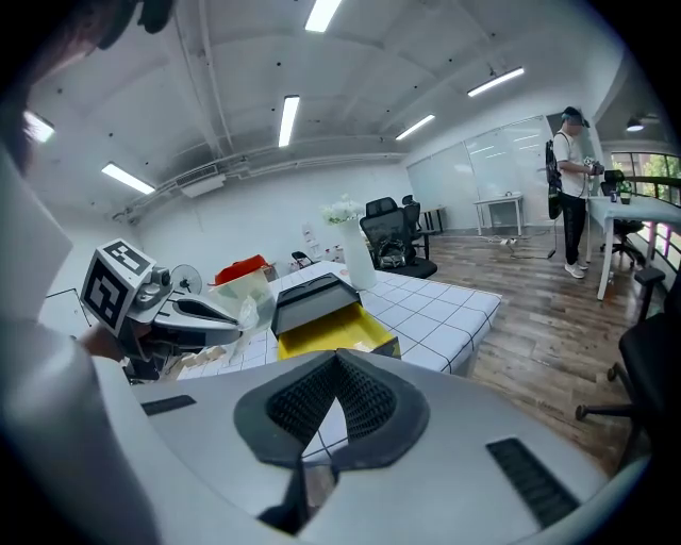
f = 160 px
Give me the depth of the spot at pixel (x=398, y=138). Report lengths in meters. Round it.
3.65 meters.
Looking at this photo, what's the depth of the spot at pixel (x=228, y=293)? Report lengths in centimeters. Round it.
42 centimeters.
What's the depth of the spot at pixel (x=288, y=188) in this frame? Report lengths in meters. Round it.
3.65 meters.
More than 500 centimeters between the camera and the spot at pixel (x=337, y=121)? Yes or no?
No.
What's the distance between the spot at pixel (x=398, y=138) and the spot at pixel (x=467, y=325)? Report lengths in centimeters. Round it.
528 centimeters.
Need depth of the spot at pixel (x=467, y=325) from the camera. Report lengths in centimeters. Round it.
24 centimeters.
